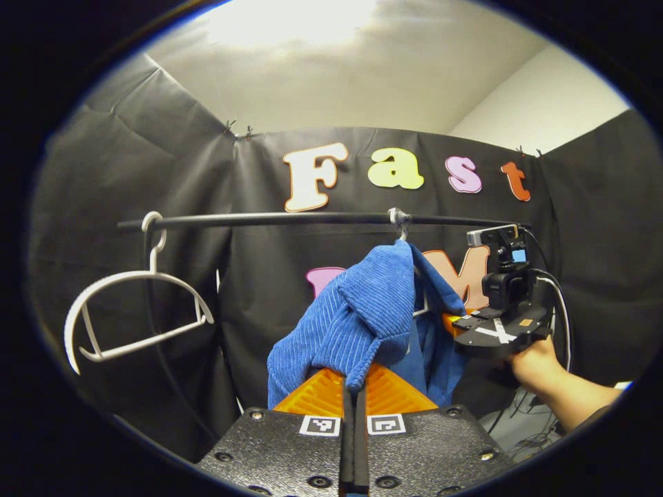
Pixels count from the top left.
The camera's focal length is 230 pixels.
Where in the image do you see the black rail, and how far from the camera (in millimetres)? (299, 219), 289 mm
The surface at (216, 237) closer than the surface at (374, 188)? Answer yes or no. Yes.
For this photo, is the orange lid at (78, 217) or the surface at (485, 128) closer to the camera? This image doesn't seem to have an orange lid in it.
